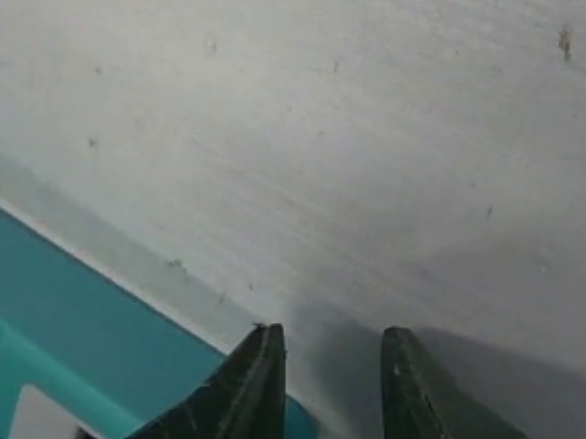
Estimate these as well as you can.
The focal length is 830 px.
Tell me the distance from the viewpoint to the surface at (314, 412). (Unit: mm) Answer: 155
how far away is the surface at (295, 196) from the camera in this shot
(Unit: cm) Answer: 15.0
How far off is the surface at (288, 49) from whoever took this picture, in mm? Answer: 146
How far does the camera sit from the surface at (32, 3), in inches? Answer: 6.9
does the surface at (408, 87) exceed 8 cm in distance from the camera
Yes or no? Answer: yes
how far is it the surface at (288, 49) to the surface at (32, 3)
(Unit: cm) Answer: 6.2
